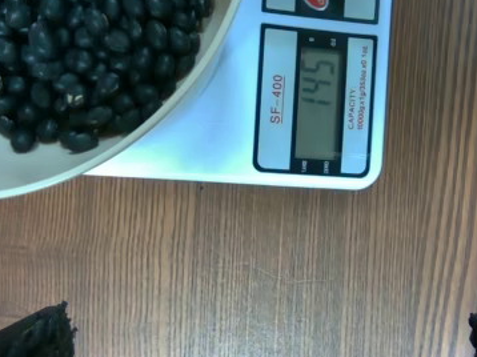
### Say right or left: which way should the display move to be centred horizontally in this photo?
left

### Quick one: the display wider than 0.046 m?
no

